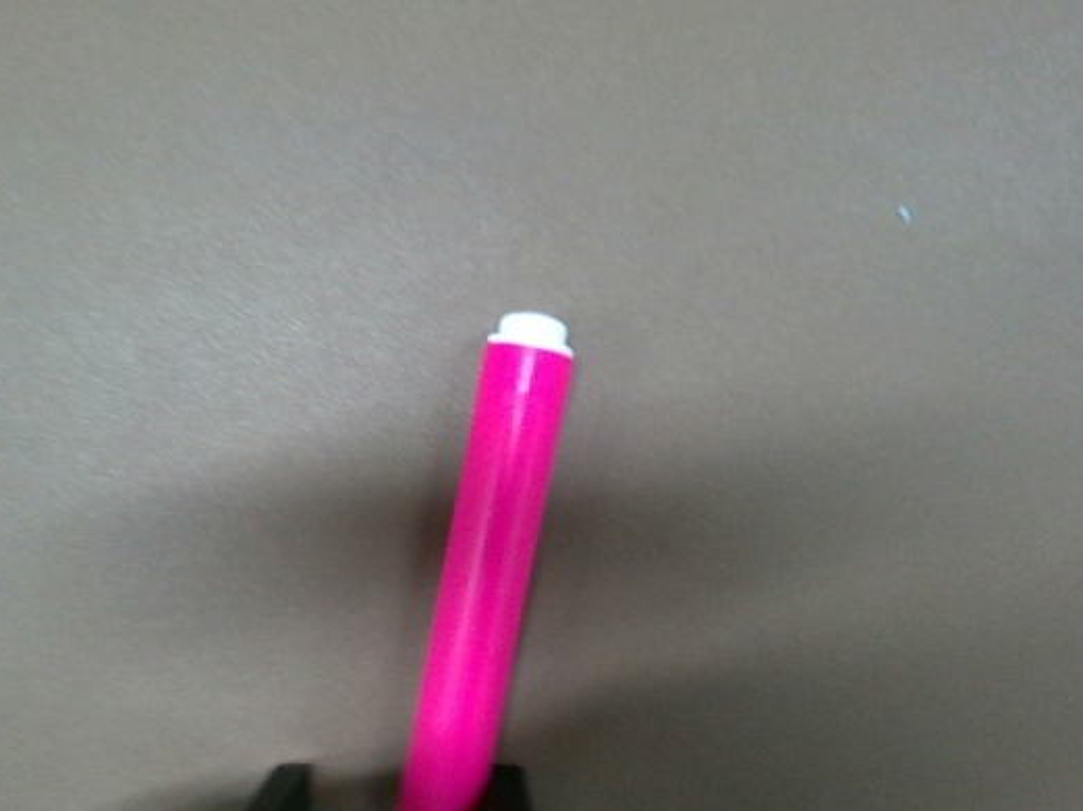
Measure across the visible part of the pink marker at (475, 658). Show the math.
True size ≈ 1.4 cm
Edges: (427, 649), (511, 666)
Size in the image = sqrt((511 - 427)^2 + (666 - 649)^2) = 86 px
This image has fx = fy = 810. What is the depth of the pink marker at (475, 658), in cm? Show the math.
Depth = focal length * true size / size in the image = 810 * 1.4 / 86 = 13.2 cm
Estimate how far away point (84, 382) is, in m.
0.141
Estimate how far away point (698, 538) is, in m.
0.148
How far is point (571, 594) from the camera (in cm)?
14.9
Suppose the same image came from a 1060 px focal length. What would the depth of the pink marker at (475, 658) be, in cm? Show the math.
Depth = focal length * true size / size in the image = 1060 * 1.4 / 86 = 17.3 cm
